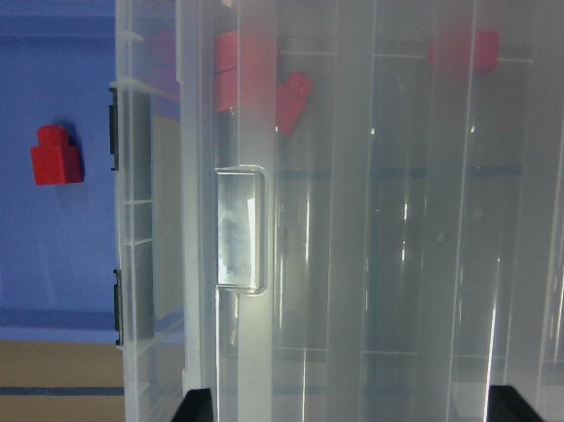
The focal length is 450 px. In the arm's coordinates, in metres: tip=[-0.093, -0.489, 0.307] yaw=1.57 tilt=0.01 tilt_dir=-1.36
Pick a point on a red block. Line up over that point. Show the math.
Red block: pixel (55, 158)
Where the gripper would land: (329, 255)
Gap right in the image: about -0.262 m
Gap up in the image: about 0.105 m
Image right, in the arm's axes = (cos(yaw), sin(yaw)) = (cos(1.57), sin(1.57)) = (0.001, 1.000)
Image up, in the arm's axes = (-sin(yaw), cos(yaw)) = (-1.000, 0.001)
Move = gap right * image right + gap up * image up = -0.262 * (0.001, 1.000) + 0.105 * (-1.000, 0.001) = (-0.105, -0.262) m
Goal = tip + move = (-0.093, -0.489) + (-0.105, -0.262) = (-0.198, -0.751) m
Length of the move = sqrt((-0.105)^2 + (-0.262)^2) = 0.282 m
Lined up before the move (within 0.02 m)? 0.282 >= 0.02, so no
